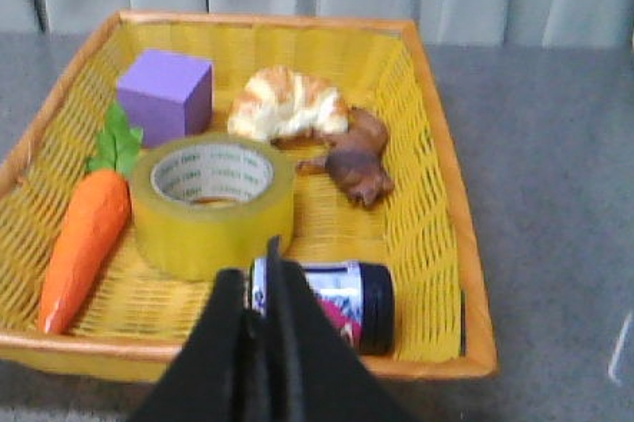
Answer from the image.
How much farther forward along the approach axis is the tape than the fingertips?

Still 0.372 m.

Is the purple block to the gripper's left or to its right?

Should be left.

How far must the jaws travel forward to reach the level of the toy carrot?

Estimated 0.313 m.

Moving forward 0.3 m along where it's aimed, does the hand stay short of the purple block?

Yes.

